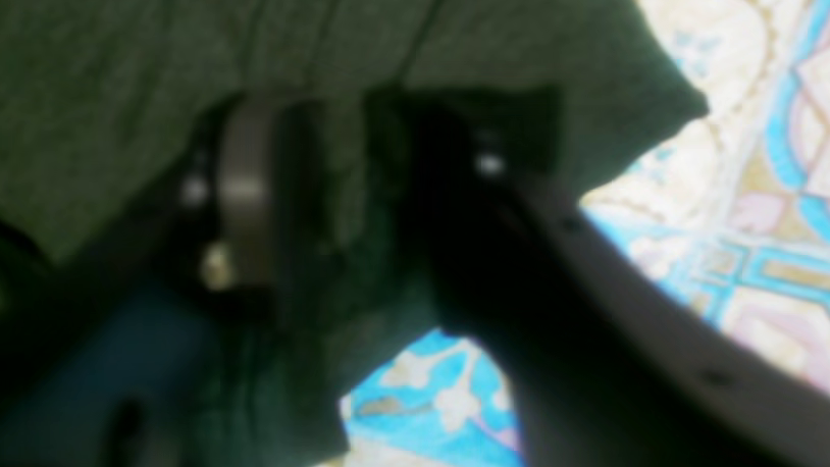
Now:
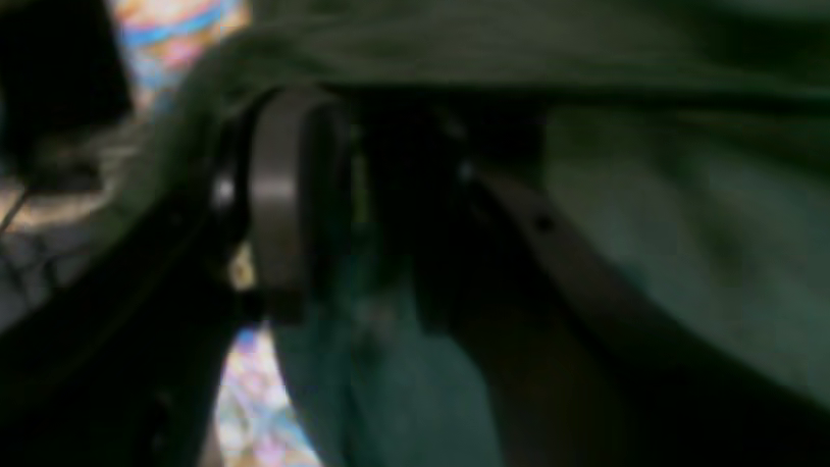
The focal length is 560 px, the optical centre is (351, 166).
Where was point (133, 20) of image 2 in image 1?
out of view
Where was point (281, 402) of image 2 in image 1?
hidden
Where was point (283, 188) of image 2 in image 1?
moved
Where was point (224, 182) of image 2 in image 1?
on the gripper
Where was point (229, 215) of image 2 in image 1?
on the gripper
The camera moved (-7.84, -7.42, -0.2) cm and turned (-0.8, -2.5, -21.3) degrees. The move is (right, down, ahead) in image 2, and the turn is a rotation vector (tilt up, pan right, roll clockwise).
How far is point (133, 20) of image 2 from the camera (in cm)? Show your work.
Match in image 1: out of view, so can't triangulate
Depth ≈ 20.0 cm
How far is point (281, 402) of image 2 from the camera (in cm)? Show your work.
Match in image 1: hidden, so can't triangulate
Depth ≈ 20.0 cm
